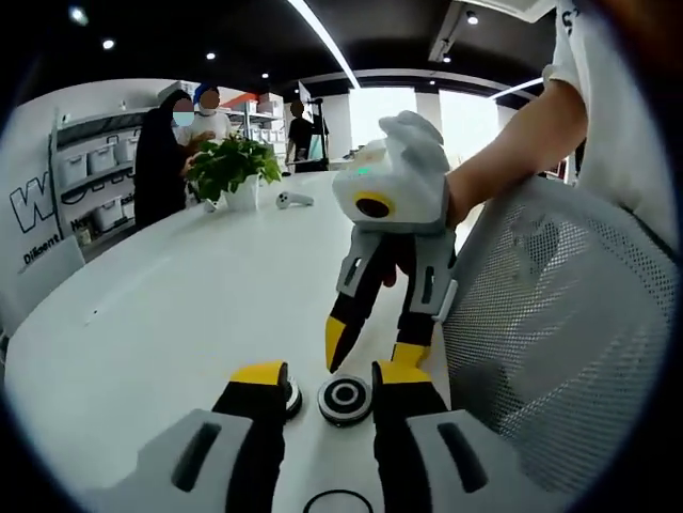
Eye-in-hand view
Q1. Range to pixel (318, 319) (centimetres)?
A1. 25.4 cm

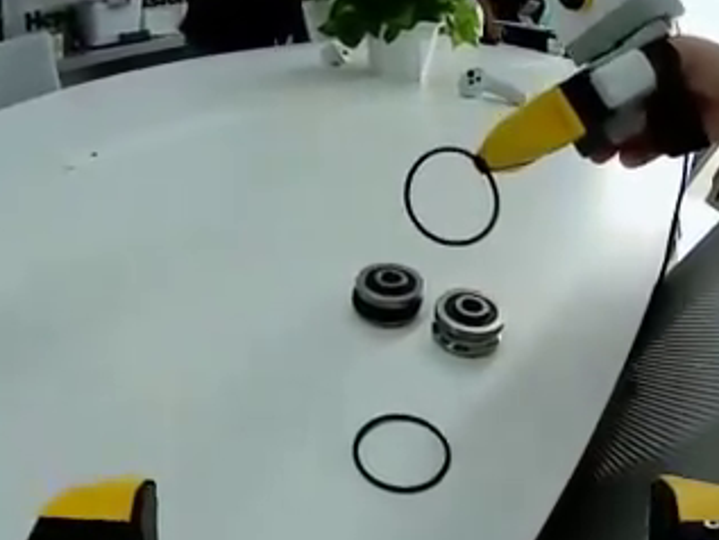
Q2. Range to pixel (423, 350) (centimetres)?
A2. 26.5 cm

